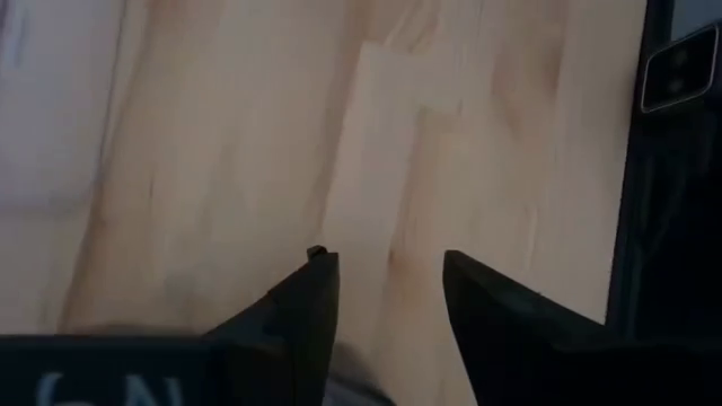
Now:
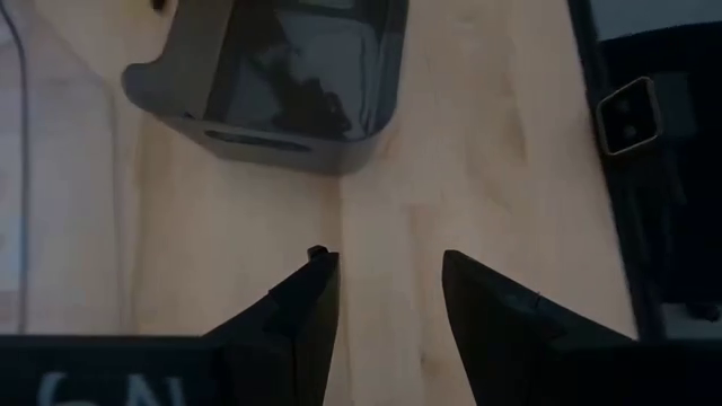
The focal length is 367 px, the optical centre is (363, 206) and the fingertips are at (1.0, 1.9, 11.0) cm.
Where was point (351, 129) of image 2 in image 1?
out of view
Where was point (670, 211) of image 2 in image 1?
[686, 180]
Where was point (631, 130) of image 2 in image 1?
[677, 84]
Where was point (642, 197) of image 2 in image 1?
[661, 164]
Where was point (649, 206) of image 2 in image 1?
[665, 174]
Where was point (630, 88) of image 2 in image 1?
[697, 36]
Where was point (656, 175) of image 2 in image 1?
[684, 139]
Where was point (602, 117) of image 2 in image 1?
[648, 71]
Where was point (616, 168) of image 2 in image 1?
[643, 130]
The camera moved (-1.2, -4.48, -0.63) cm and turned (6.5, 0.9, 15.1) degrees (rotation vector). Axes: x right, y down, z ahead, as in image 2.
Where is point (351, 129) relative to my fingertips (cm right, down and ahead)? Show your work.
In image 1: out of view, so can't triangulate
Estimated depth ≈ 20.3 cm
Right of the camera = (x - centre x) × depth / focal length = (351 - 363) × 20.3 / 367 = -0.7 cm
Down from the camera = (y - centre y) × depth / focal length = (129 - 206) × 20.3 / 367 = -4.3 cm
From the fingertips = (right, down, depth) - fingertips = (-0.7, -4.3, 20.3) - (1.0, 1.9, 11.0) = (-1.7, -6.2, 9.3) cm
Would closing now pinch that exact spot? no
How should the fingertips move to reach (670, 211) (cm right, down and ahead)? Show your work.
In image 1: (686, 180)
Lens distortion: small
Without the rotation = (686, 180) rotated by (-6.5, -0.9, -15.1) degrees = (660, 141)
Shift in y = 141 - 211 = -70 px
Pixels from centre = 141 - 206 = -65 px
Depth = (focal length × move down - pixels from centre × move ahead) / shift = (367 × (-4.48) - (-65) × (-0.63)) / (-70) = (-1644.16 - 40.95) / (-70) = -1685.11 / (-70) = 24.1 cm
Right of the camera ≈ 20.5 cm
Down from the camera ≈ 0.3 cm
From the fingertips = (right, down, depth) - fingertips = (20.5, 0.3, 24.1) - (1.0, 1.9, 11.0) = (19.5, -1.6, 13.1) cm
Would closing now pinch that exact spot? no
